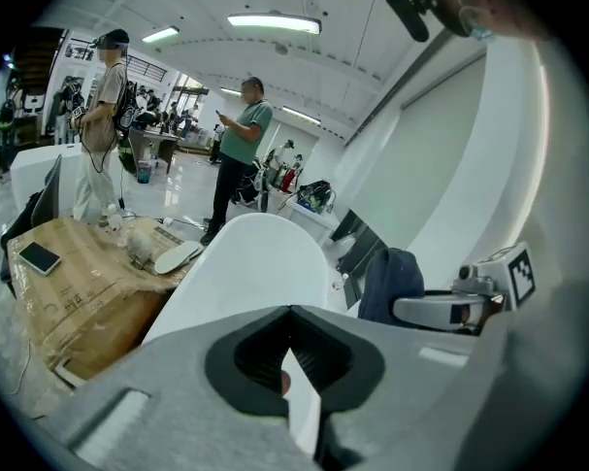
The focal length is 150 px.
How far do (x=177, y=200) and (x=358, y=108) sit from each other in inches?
154.21

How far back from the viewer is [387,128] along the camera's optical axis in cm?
155.3

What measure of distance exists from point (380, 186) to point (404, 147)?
0.467 m

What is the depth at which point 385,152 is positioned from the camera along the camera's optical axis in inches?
57.66

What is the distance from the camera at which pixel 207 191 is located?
7.973 ft

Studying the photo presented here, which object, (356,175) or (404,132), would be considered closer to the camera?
(404,132)

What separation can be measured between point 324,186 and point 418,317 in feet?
5.695

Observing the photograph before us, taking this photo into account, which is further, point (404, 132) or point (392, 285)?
point (404, 132)

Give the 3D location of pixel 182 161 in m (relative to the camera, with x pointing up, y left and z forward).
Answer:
(1.993, 2.974, 3.110)

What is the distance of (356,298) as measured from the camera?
1.057 meters

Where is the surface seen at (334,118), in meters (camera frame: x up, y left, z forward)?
(3.052, -1.054, 3.198)

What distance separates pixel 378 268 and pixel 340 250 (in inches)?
60.99

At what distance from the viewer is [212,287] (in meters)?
0.711

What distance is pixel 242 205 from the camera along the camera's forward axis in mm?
2696

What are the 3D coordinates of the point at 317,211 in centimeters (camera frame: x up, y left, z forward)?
(27.7, -26.5, 164.5)

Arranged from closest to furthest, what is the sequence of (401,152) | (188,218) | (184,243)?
(184,243)
(401,152)
(188,218)

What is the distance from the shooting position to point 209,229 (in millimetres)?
1520

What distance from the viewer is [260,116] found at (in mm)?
1049

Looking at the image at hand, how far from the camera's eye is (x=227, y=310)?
33.33 inches

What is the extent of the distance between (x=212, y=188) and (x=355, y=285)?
9.646 ft

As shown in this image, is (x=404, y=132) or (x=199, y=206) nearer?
(x=404, y=132)

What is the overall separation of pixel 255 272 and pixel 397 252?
1.023m

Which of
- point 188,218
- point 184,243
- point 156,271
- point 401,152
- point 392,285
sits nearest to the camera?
point 392,285
